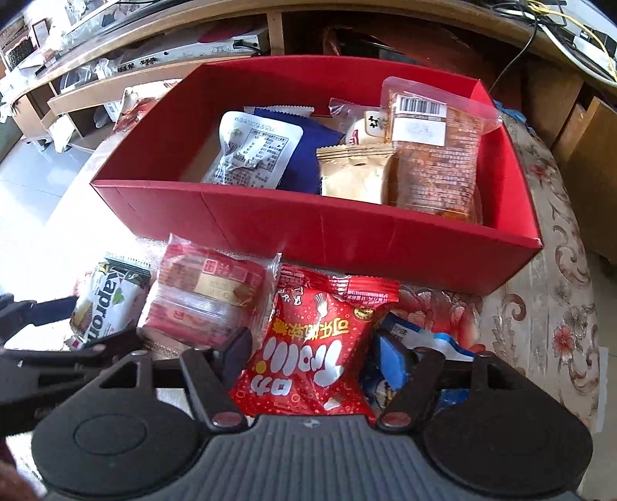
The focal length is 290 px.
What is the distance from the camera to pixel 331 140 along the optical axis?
21.2 cm

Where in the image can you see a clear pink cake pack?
[208,301]

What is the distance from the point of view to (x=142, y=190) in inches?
5.83

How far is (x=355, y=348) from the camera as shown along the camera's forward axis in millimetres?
123

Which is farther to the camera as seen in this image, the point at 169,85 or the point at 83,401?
the point at 169,85

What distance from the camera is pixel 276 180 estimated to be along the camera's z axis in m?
0.18

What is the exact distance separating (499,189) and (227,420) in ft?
0.65

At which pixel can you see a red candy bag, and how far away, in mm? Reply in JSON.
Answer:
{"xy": [312, 354], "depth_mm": 131}

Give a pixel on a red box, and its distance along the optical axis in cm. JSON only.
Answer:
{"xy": [308, 227], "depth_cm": 14.7}

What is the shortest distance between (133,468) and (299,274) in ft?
0.46

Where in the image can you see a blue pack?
[428,342]

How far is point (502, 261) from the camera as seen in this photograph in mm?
129

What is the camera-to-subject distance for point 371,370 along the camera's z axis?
0.13 m

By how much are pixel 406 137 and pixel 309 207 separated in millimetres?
96

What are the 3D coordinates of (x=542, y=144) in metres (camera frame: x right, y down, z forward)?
(0.274, -0.147, 0.233)

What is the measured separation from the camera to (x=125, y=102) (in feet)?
1.12

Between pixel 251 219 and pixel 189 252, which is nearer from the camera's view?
pixel 251 219

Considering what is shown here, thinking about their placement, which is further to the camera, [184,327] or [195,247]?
[195,247]

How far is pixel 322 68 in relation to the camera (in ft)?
0.73

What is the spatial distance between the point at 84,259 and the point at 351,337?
0.812 ft

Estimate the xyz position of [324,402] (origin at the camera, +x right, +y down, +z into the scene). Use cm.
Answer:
(0.6, 6.0, 11.9)
